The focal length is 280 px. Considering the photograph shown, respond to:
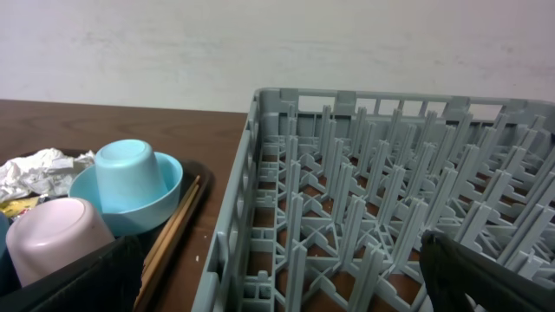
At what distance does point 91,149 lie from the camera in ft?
1.505

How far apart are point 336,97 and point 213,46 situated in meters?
0.263

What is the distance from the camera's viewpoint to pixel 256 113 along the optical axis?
37.4 centimetres

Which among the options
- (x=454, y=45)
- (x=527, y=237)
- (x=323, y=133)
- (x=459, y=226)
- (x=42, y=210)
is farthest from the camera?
(x=454, y=45)

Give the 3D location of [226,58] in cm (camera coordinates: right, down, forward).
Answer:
(-9.3, -18.6, 54.2)

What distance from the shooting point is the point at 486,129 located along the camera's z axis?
15.97 inches

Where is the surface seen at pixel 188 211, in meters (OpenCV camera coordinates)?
(-0.100, 0.065, 0.326)

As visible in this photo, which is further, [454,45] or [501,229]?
[454,45]

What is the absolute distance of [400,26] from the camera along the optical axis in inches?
19.09

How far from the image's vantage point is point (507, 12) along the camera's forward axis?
1.512 ft

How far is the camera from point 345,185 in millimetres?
301

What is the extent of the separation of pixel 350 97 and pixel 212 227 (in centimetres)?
27.3

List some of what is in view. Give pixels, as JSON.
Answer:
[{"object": "rack", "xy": [364, 173]}]

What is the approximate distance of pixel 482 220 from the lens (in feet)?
0.831

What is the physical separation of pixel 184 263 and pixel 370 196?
23.1 centimetres

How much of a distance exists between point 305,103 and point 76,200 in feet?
1.119

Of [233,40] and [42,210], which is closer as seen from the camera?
[42,210]

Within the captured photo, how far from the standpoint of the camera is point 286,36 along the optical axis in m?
0.512
